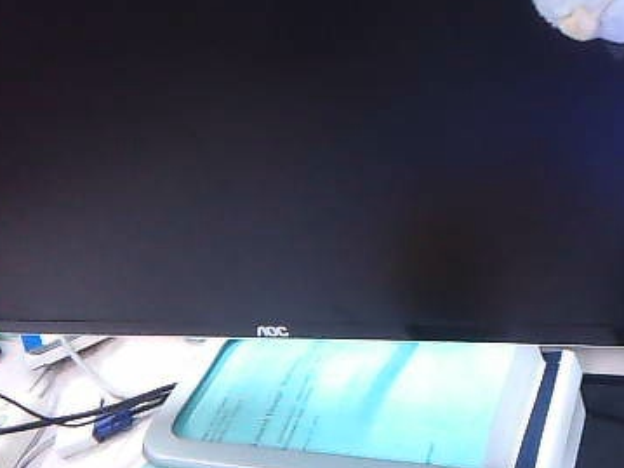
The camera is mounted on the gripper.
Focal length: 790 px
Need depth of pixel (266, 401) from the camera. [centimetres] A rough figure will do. ~59 cm
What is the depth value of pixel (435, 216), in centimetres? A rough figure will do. ~38 cm
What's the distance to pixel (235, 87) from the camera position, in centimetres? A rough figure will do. ~38 cm
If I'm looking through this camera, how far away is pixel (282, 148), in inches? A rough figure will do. ~15 in
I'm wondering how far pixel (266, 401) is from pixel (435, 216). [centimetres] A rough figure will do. ~26 cm
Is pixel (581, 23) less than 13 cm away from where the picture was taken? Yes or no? No
